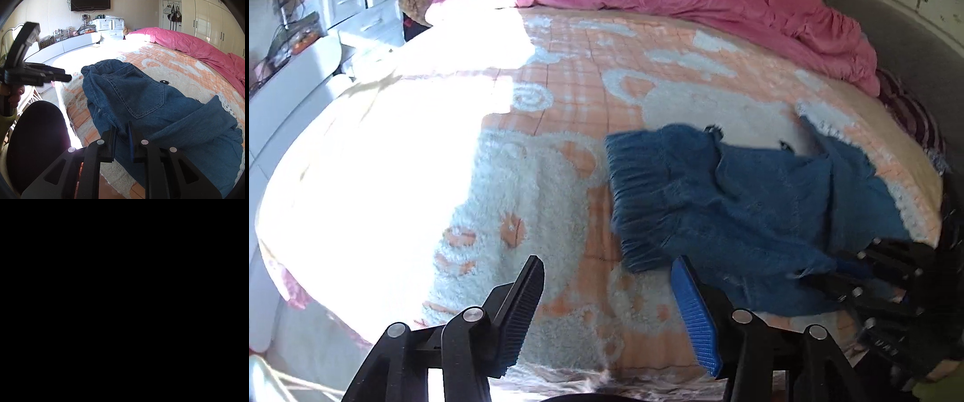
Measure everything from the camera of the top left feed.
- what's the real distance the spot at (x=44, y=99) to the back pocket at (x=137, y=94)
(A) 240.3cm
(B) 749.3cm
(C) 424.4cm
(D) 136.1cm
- (D)
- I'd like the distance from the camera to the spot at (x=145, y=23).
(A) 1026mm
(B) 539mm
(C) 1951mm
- (C)
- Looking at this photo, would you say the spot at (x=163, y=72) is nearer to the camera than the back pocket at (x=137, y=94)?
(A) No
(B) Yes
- (A)
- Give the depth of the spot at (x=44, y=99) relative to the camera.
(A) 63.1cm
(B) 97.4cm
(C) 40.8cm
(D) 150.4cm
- (B)
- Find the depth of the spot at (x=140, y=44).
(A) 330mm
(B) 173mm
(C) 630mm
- (C)
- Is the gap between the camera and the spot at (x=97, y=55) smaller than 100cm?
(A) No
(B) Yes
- (B)
